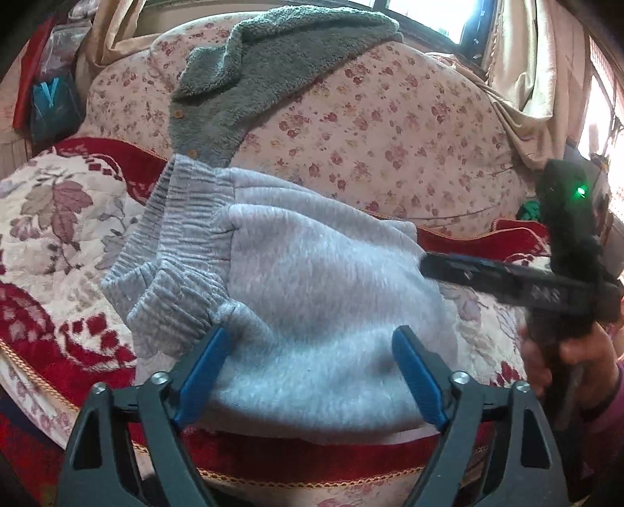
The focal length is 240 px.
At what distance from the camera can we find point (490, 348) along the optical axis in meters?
0.284

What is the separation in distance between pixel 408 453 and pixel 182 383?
0.744ft

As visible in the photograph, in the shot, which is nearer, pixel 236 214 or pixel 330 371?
pixel 330 371

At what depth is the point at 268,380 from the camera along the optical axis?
113 mm

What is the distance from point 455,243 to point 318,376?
63.6 cm

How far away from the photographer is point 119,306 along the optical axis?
109 millimetres

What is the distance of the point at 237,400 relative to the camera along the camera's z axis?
0.331ft

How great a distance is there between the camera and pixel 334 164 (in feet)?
1.704

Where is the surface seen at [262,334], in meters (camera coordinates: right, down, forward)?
(-0.026, 0.039, 0.125)

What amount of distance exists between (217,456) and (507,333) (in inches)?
18.88

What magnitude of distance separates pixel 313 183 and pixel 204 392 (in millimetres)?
498

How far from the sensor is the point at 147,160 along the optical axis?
427 mm

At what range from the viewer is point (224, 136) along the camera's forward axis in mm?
438

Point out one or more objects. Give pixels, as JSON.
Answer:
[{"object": "sofa seat", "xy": [55, 218]}]

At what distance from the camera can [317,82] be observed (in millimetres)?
465

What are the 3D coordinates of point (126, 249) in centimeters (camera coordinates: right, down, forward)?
(-13.6, -0.9, 13.9)

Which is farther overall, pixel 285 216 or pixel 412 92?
pixel 412 92

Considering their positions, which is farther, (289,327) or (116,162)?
(116,162)
